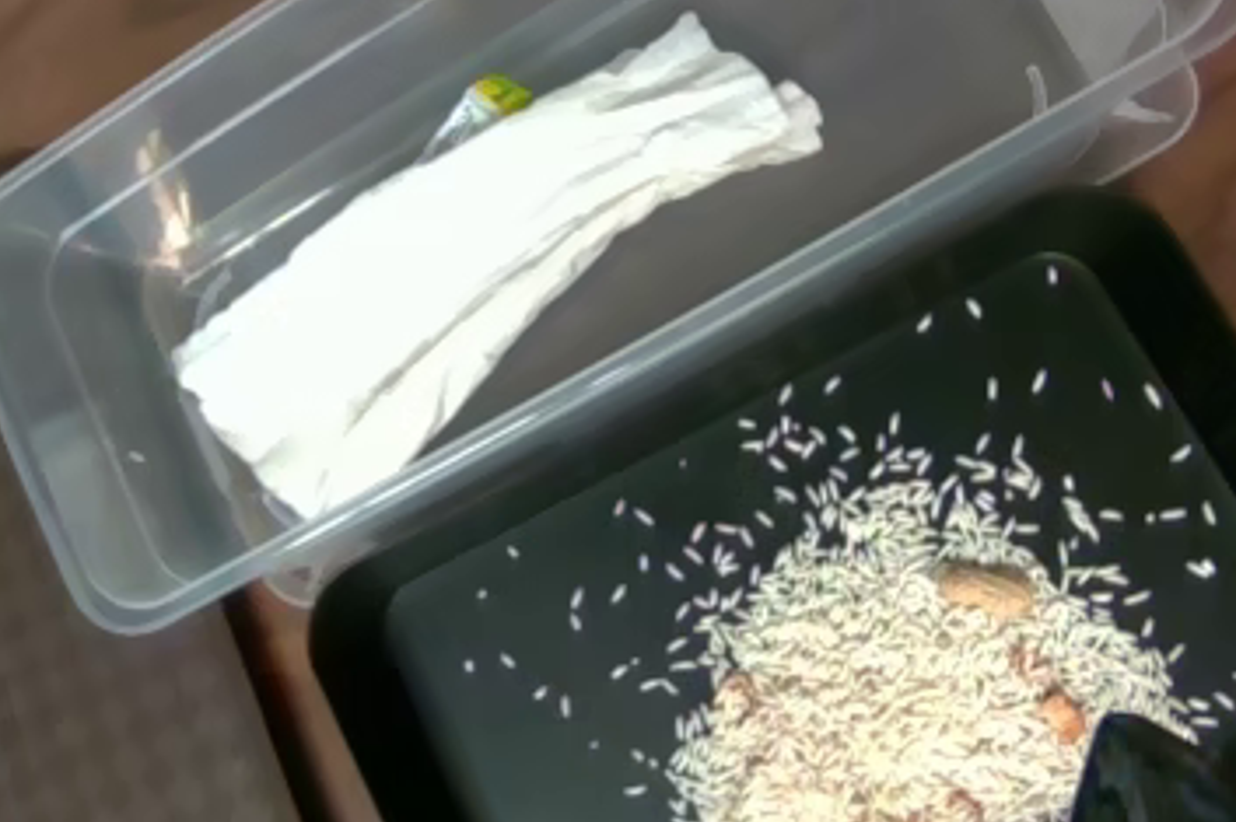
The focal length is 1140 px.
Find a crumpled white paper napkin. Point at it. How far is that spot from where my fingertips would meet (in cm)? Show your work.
Where the fingertips would meet: pixel (498, 814), depth ≈ 9.5 cm
Crumpled white paper napkin: pixel (446, 264), depth ≈ 34.2 cm
Ahead = object depth - fingertip depth = 34.2 - 9.5 = 24.7 cm
Right of the fingertips ≈ -1.6 cm
Down from the fingertips ≈ -7.5 cm
Straight-line distance = √(ahead² + right² + down²) = √(24.7² + (-1.6)² + (-7.5)²) = 25.9 cm
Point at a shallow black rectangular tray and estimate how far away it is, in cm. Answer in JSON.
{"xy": [477, 718], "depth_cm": 36.8}
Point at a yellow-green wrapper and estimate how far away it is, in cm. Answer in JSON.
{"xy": [502, 103], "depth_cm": 34.3}
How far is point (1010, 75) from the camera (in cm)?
33.9
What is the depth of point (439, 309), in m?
0.34
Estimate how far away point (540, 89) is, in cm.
36.3
